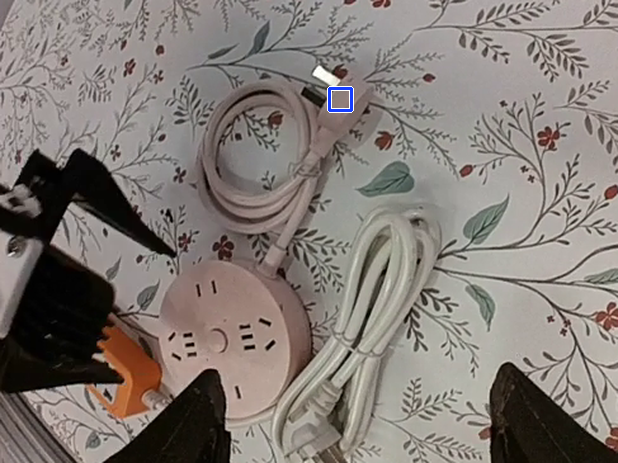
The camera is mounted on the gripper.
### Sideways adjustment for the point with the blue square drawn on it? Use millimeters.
7 mm left.

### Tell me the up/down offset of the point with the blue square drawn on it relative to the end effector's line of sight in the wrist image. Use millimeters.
16 mm up.

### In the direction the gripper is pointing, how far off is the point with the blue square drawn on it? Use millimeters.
188 mm.

